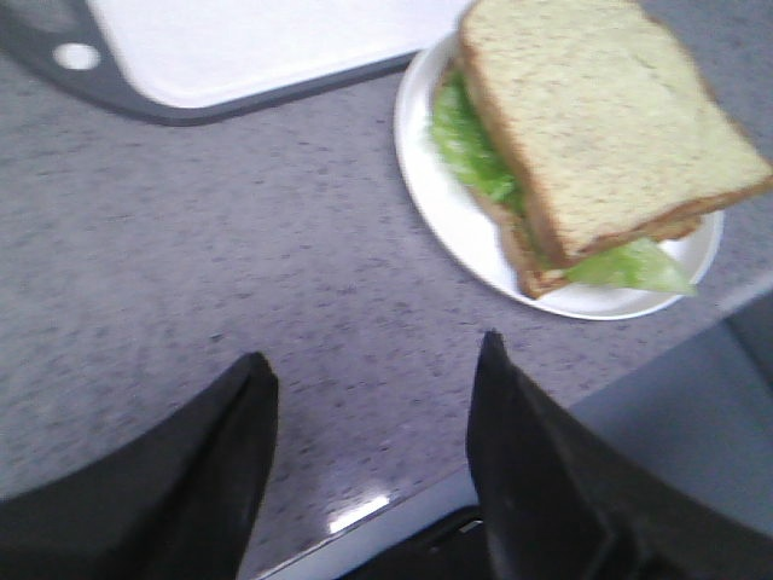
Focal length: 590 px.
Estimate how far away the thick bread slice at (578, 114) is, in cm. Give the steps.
Physical size ≈ 10.7 cm
Opposite edges: (501, 151), (693, 61)
Size in pixels = √((693 - 501)² + (151 - 61)²) = 212 px
Distance = focal length × physical size / size in pixels = 590 × 10.7 / 212 = 29.8 cm
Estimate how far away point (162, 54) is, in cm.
30.2
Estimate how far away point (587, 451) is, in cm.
8.5
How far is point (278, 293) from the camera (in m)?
0.28
